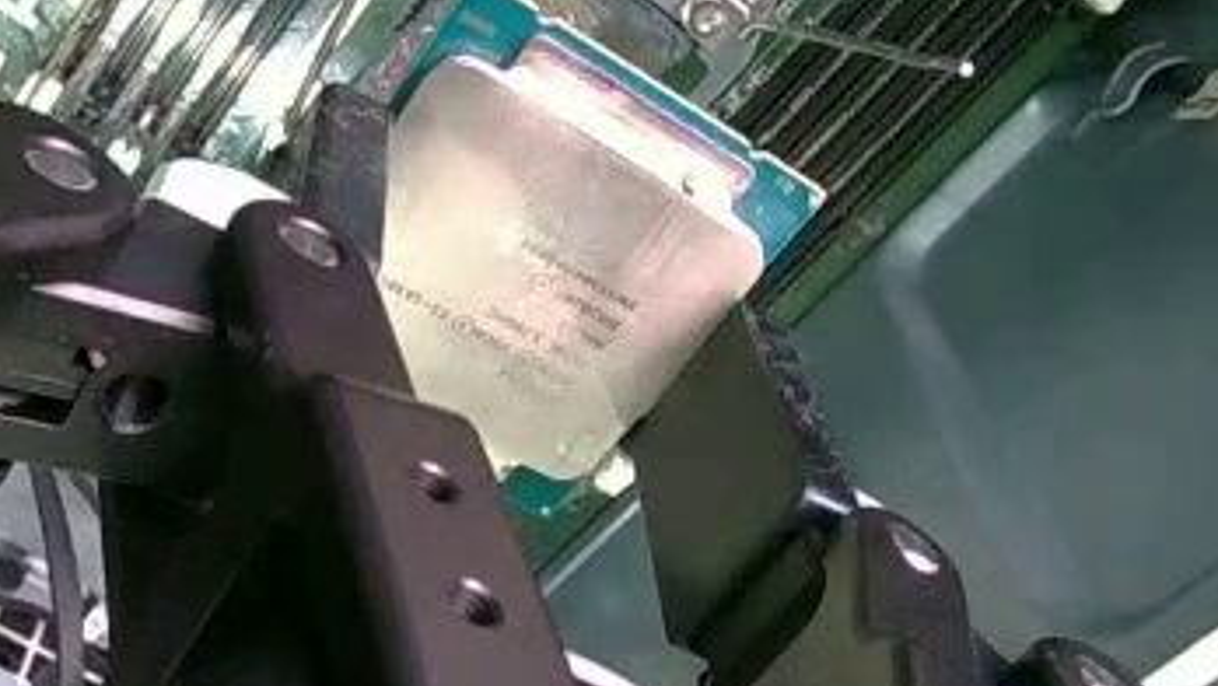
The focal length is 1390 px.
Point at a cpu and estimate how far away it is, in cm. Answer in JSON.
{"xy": [575, 278], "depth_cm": 15.4}
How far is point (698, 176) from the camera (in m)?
0.15
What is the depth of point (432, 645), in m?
0.08
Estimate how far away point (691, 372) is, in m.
0.16
